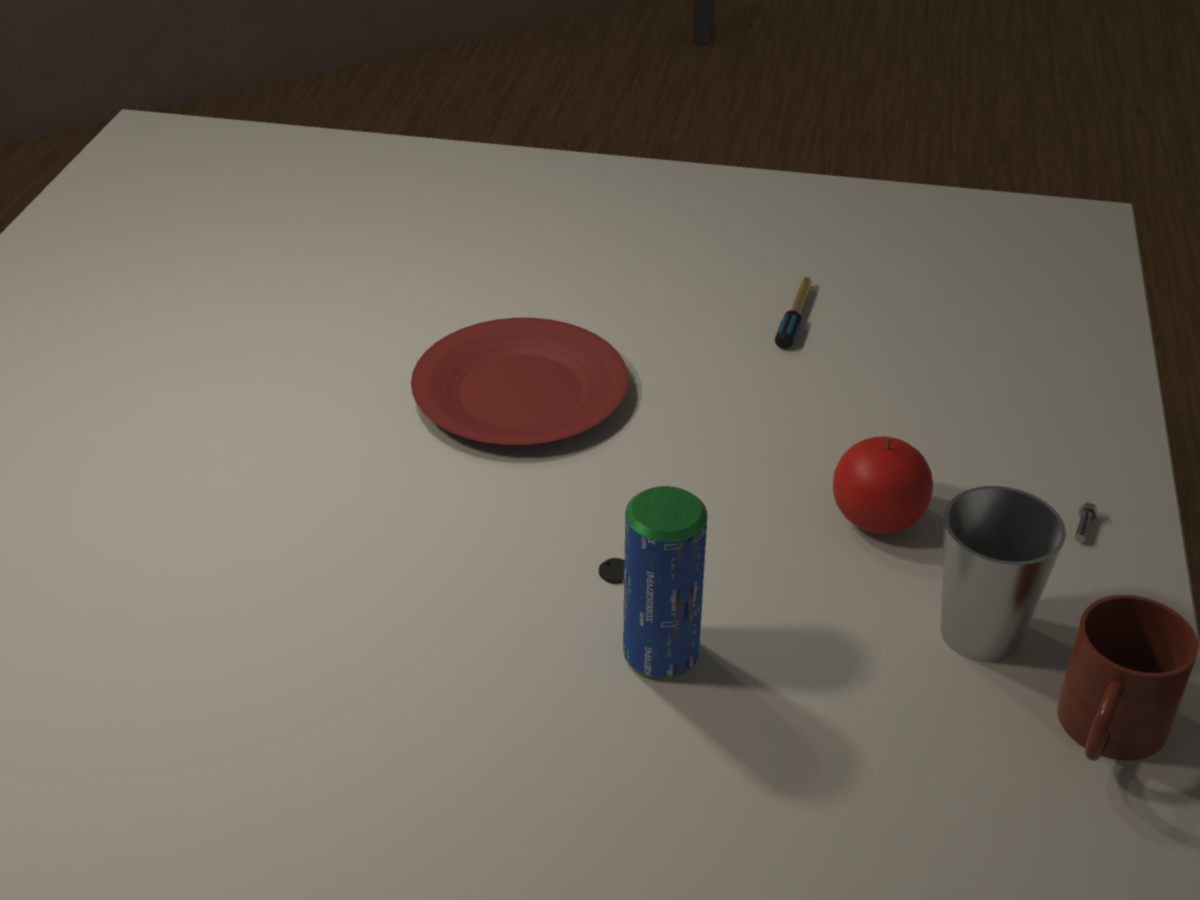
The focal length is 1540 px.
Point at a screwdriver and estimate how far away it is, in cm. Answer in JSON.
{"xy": [792, 318], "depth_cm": 137.4}
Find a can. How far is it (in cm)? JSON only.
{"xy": [663, 580], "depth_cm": 99.4}
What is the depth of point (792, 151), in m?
3.33
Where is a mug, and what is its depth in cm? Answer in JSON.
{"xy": [1121, 695], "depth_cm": 95.5}
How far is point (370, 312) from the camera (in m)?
1.41
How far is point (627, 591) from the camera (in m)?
1.02
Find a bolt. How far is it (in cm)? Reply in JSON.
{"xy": [1085, 520], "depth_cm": 117.1}
